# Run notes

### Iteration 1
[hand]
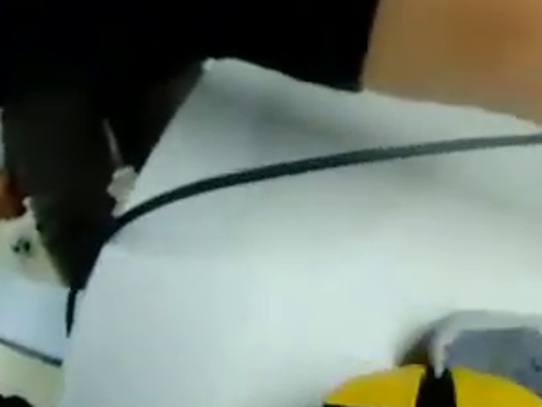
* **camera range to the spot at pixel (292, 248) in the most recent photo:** 15 centimeters

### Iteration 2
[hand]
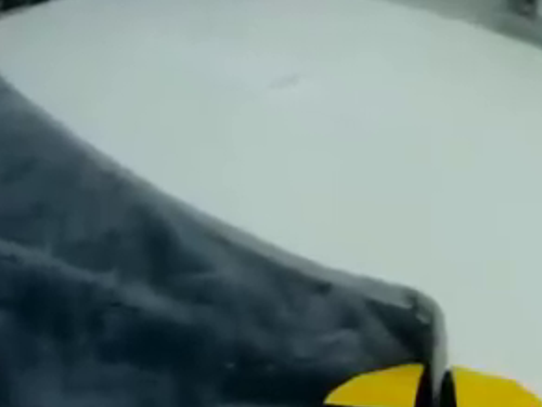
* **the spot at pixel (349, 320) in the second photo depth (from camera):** 13 centimeters
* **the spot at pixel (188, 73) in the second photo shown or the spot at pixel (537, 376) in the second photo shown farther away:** The spot at pixel (188, 73) in the second photo shown
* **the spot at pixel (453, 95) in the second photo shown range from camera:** 31 centimeters
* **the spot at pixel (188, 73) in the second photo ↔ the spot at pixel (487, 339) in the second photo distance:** 30 centimeters
